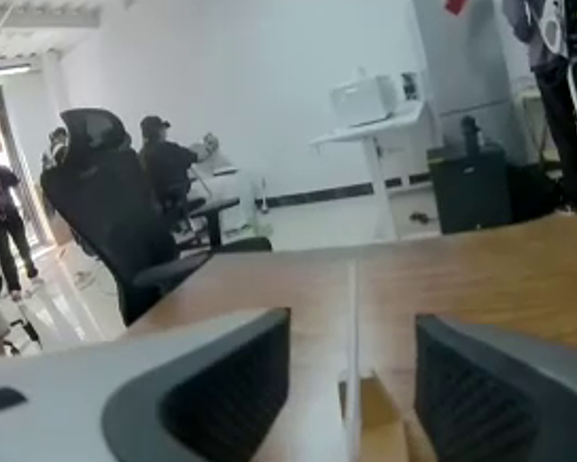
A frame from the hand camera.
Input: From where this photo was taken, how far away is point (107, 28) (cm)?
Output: Its depth is about 348.5 cm.
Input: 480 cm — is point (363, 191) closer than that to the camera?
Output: yes
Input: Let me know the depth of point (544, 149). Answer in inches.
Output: Point (544, 149) sits about 66.0 in away.
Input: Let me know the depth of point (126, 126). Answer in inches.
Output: Depth: 153.0 in.
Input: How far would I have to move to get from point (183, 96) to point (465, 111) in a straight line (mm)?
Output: approx 2890 mm
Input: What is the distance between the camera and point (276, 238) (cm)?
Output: 263.9 cm, roughly.
